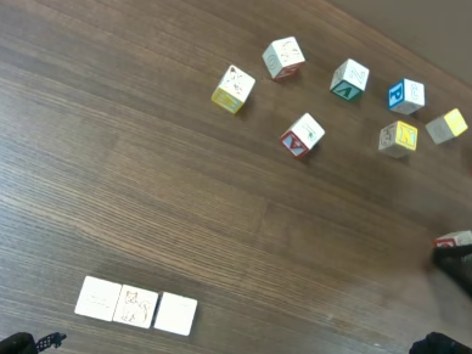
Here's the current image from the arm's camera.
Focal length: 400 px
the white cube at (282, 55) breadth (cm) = 3.9
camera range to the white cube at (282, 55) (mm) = 418
